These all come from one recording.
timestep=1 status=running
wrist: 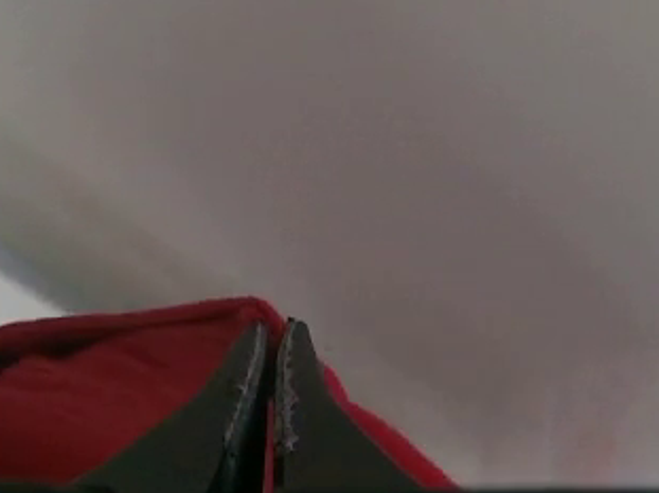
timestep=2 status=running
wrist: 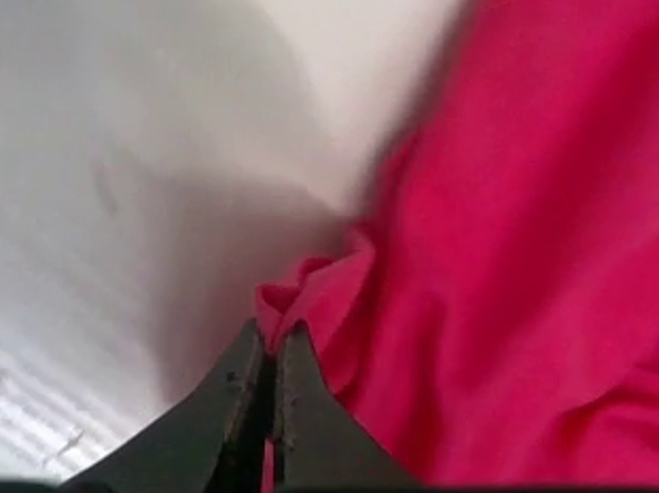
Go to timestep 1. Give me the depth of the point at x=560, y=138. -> 41.9 cm
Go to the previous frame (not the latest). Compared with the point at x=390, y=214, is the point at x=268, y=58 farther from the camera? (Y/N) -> N
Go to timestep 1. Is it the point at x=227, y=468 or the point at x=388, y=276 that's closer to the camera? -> the point at x=227, y=468
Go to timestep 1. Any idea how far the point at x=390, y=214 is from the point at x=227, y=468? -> 41.2 cm
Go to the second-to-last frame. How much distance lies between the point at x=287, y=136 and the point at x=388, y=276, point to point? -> 13.6 cm
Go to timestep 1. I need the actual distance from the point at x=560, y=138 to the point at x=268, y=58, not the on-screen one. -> 15.1 cm
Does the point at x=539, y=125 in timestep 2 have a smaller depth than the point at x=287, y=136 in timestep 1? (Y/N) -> Y
